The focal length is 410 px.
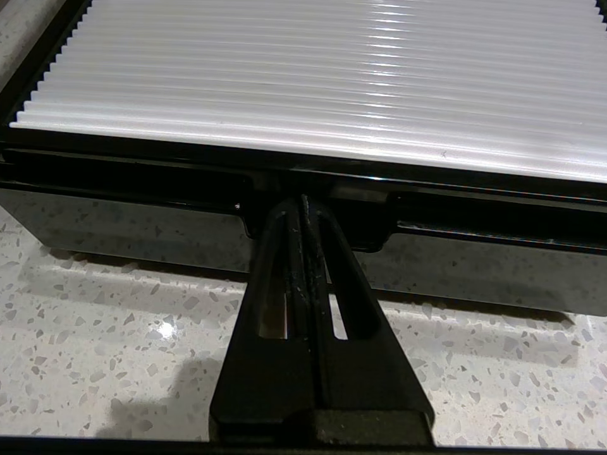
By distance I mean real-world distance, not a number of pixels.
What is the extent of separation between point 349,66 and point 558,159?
0.225 ft

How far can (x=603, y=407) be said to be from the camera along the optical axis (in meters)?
0.153

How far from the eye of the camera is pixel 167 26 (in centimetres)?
14.8

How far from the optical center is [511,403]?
0.151 m

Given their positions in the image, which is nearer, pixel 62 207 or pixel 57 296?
pixel 62 207

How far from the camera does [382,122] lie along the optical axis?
12.7 centimetres

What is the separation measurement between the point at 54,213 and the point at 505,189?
14.0 centimetres

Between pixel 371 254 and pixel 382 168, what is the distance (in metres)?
0.031

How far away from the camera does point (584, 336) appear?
0.166 m

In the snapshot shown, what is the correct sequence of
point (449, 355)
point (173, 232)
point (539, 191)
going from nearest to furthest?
point (539, 191), point (173, 232), point (449, 355)

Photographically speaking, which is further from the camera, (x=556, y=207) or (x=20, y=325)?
(x=20, y=325)

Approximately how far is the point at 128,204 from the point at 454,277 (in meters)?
0.109

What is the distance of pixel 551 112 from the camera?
0.133 metres

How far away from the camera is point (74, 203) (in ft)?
0.417

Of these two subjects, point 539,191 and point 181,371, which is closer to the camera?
point 539,191

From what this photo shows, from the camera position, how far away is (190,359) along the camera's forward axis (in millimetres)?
150

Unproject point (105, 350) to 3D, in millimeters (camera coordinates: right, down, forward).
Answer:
(-75, 47, 150)

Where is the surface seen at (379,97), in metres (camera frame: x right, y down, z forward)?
(0.024, -0.041, 0.132)

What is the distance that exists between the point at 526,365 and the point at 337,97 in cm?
12.0

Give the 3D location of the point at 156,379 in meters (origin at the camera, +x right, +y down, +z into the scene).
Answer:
(-0.054, 0.056, 0.146)

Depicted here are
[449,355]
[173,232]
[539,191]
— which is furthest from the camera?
[449,355]

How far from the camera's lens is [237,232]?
0.437 feet

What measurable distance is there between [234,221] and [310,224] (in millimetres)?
27
